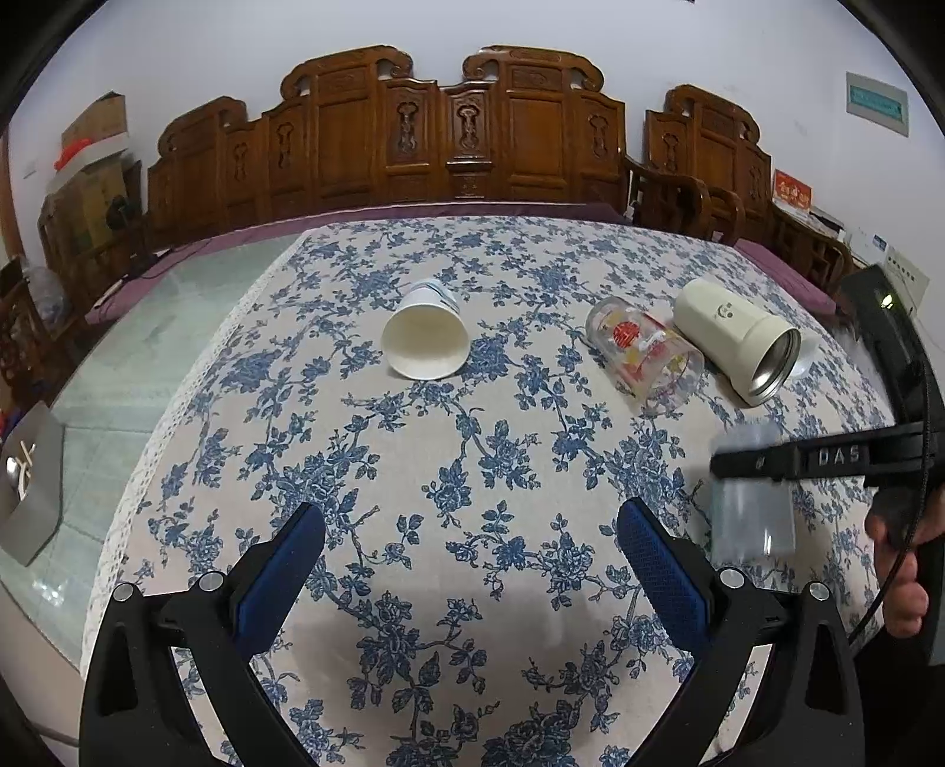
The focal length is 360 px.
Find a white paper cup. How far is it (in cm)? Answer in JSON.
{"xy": [424, 339], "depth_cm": 28.6}
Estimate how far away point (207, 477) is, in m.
0.22
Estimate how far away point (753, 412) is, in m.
0.28
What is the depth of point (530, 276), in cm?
45.2
